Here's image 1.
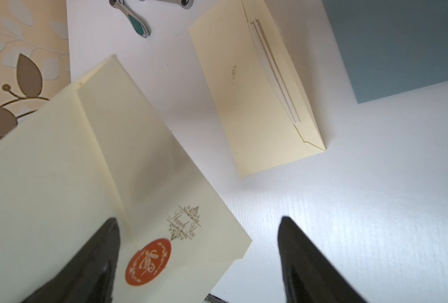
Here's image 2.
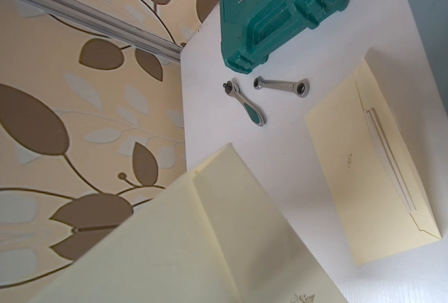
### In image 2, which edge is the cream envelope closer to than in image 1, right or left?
Right.

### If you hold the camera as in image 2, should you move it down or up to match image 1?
Down.

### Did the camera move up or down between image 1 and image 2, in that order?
Up.

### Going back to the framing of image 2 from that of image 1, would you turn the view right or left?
Left.

